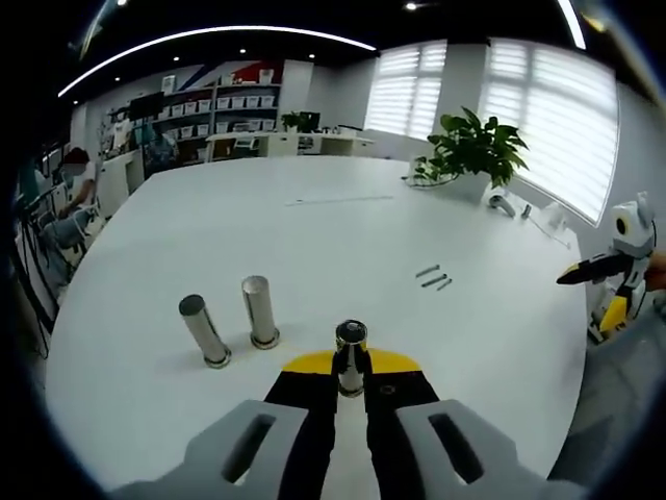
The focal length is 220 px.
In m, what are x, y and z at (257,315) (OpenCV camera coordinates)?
(-0.065, 0.044, 0.147)

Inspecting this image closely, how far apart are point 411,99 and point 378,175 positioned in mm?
3047

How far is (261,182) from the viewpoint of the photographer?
1.754ft

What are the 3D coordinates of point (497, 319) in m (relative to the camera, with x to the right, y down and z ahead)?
(0.194, 0.083, 0.228)

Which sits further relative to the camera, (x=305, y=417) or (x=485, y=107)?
(x=485, y=107)

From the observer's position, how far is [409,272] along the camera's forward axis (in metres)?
0.29

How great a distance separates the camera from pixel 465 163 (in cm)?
65.8

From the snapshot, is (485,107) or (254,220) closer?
(254,220)

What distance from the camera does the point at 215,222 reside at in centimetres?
33.1

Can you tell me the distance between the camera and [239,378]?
13.7cm

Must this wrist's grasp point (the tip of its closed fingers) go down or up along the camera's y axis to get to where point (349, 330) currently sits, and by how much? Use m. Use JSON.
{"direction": "up", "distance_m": 0.023}

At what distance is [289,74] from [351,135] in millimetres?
2577

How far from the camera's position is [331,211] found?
1.381ft

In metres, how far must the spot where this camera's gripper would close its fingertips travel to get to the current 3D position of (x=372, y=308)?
0.11

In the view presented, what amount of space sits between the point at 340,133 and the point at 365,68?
5.946 ft

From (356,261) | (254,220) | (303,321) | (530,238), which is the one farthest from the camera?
(530,238)

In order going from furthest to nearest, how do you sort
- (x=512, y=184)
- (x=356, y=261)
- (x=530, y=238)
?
(x=512, y=184) → (x=530, y=238) → (x=356, y=261)

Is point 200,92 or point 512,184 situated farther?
point 200,92

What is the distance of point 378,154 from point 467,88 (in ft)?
6.59

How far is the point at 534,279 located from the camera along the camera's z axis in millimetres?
326

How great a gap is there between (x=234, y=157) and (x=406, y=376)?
4.76 metres

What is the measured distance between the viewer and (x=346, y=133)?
3.45 meters

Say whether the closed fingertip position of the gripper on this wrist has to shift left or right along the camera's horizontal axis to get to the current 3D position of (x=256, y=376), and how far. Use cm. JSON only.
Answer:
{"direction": "left", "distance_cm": 7.4}

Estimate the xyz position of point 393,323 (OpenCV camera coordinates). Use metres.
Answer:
(0.047, 0.070, 0.213)

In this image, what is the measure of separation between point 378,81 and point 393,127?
116.5 centimetres

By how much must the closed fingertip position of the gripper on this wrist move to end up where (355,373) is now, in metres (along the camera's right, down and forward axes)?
(0.001, 0.006, -0.007)

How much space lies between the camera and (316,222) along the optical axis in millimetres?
376
